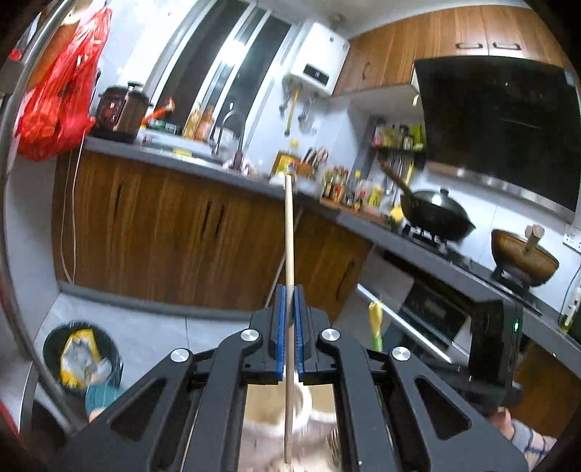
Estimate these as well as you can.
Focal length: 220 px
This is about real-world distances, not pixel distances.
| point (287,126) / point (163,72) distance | 102 cm |
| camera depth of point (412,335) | 46 cm |
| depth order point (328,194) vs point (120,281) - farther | point (328,194) |
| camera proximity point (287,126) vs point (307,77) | point (307,77) |
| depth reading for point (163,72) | 106 cm |
